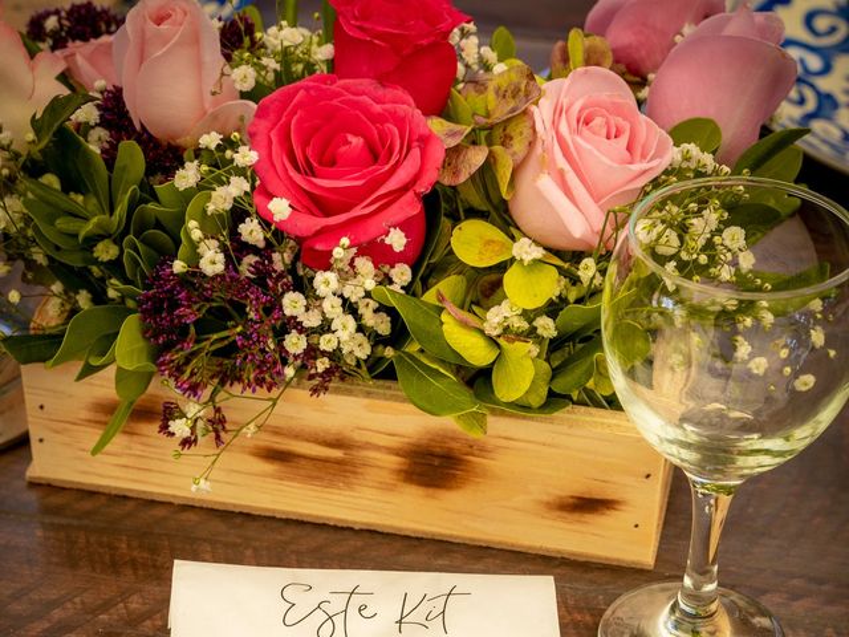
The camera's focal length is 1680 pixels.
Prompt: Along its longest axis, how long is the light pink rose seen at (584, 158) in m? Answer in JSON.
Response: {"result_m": 0.063}

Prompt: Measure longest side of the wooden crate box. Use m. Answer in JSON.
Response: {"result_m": 0.235}

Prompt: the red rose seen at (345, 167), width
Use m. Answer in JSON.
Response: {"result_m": 0.073}

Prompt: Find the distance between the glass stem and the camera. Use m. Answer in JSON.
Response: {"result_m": 0.573}

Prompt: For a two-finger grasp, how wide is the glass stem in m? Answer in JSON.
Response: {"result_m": 0.009}

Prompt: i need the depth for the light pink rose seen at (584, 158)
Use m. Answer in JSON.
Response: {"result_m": 0.577}

